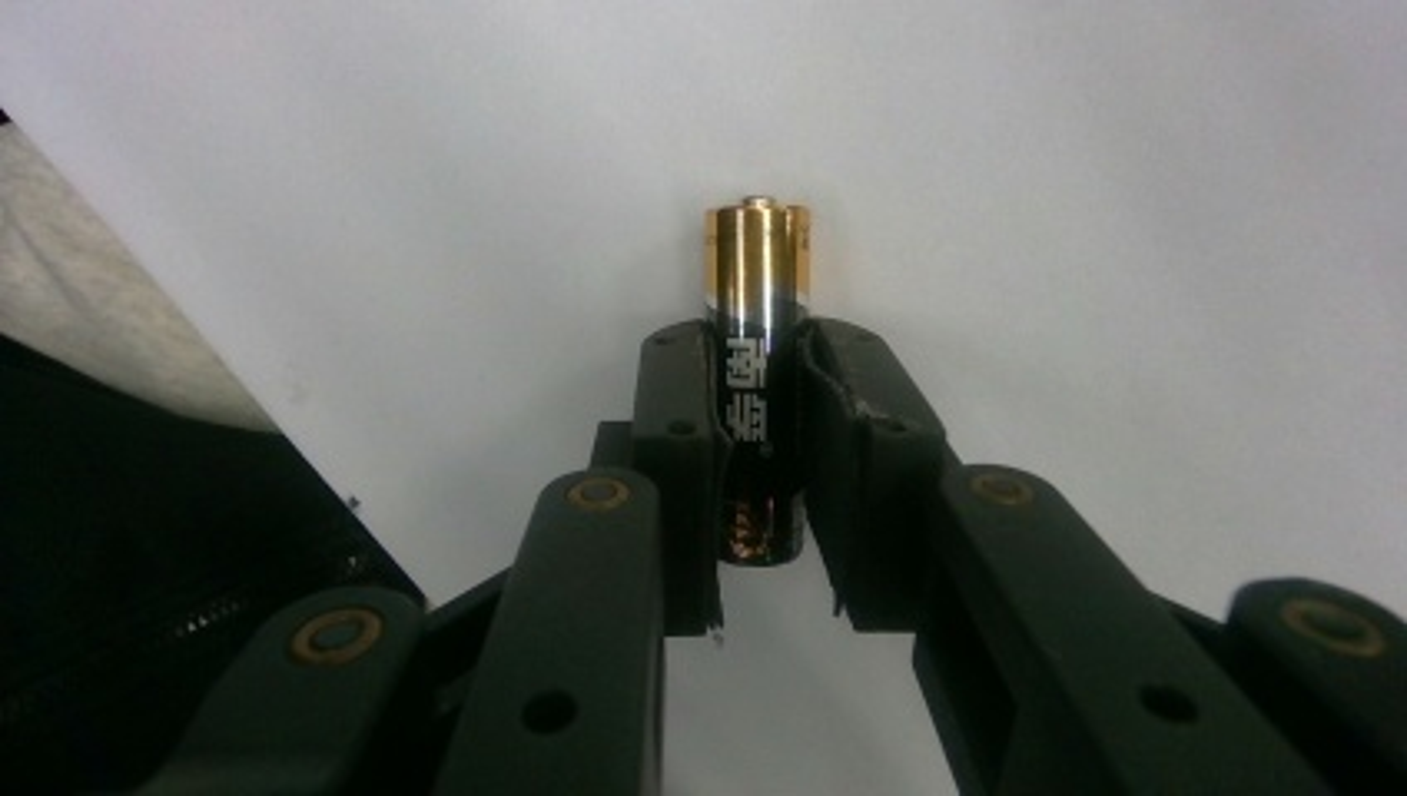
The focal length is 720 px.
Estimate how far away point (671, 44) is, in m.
0.10
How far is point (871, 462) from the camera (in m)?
0.07
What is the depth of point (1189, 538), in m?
0.11
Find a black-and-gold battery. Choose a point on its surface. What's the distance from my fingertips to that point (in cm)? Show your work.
Where the fingertips would meet: pixel (759, 439), depth ≈ 11.2 cm
Black-and-gold battery: pixel (758, 227), depth ≈ 8.8 cm
Forward = object depth - fingertip depth = 8.8 - 11.2 = -2.4 cm
Right of the fingertips ≈ -0.2 cm
Down from the fingertips ≈ -2.7 cm
Straight-line distance = sqrt(forward^2 + right^2 + down^2) = sqrt((-2.4)^2 + (-0.2)^2 + (-2.7)^2) = 3.6 cm
